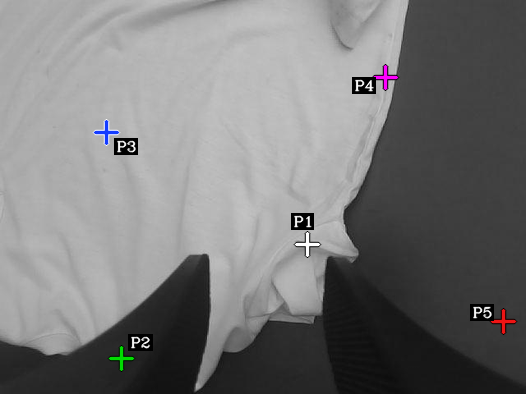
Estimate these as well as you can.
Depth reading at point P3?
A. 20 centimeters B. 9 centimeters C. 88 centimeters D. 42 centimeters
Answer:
D
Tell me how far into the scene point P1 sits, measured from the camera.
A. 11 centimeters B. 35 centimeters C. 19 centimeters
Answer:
B
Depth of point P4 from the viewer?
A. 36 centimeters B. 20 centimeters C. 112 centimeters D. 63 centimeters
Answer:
A
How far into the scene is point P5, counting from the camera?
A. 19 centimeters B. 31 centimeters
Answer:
B
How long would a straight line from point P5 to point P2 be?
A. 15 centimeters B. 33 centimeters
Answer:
B
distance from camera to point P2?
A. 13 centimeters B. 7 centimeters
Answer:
B
